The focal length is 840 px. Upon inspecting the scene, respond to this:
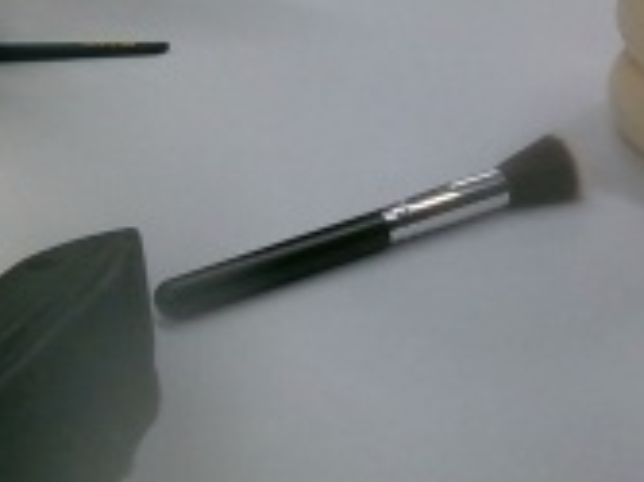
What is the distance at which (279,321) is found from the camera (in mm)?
258

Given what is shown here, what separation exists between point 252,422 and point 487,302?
7.8cm

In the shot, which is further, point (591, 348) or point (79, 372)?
point (591, 348)

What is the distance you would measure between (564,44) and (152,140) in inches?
7.75

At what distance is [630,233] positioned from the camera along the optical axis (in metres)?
0.273

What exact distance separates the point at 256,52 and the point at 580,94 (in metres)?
0.156

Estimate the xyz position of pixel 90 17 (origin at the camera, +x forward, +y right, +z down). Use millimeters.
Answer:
(457, -117, -117)

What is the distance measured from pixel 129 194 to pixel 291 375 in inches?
4.50

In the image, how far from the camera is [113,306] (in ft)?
0.272

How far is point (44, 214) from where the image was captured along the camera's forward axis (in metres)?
0.315

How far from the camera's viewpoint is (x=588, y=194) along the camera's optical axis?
11.55 inches

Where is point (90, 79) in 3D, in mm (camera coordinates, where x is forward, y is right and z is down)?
(400, -102, -74)

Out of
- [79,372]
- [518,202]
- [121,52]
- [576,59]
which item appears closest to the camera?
[79,372]

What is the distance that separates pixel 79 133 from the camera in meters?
0.360

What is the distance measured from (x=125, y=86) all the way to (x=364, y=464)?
23.7 centimetres

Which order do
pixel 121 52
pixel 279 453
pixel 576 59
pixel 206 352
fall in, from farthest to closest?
pixel 121 52
pixel 576 59
pixel 206 352
pixel 279 453

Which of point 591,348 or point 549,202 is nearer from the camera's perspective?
point 591,348

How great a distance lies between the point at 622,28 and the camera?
0.961 ft

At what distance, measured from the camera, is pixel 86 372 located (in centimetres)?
8.0

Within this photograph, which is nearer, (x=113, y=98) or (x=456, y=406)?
(x=456, y=406)

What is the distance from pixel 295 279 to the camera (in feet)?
0.888

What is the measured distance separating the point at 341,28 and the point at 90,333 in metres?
0.367

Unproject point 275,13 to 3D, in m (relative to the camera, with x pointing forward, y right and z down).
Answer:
(0.446, -0.023, -0.120)
